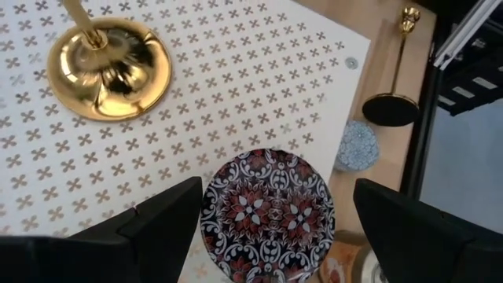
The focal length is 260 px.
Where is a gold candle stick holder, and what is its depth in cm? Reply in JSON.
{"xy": [108, 62], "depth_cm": 14.2}
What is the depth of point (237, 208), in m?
0.109
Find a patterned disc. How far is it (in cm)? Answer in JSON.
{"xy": [268, 217], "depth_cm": 11.0}
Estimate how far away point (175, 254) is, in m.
0.081
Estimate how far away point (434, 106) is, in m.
0.395
